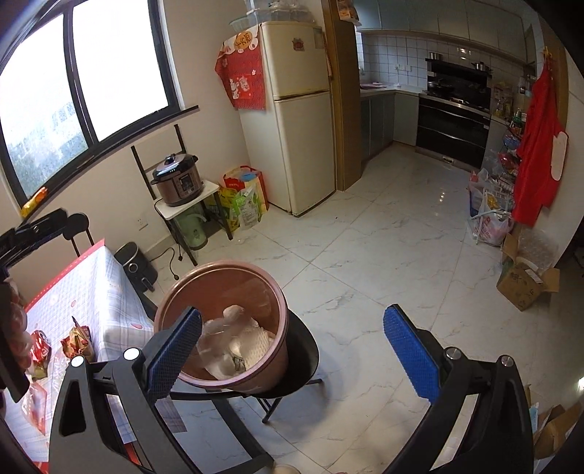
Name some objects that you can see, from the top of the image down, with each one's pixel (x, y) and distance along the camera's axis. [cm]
- white refrigerator: [291, 142]; 128.9 cm
- electric pressure cooker: [177, 179]; 109.6 cm
- red shopping bag: [232, 179]; 164.6 cm
- black trash can: [142, 274]; 126.0 cm
- black chair: [302, 349]; 54.0 cm

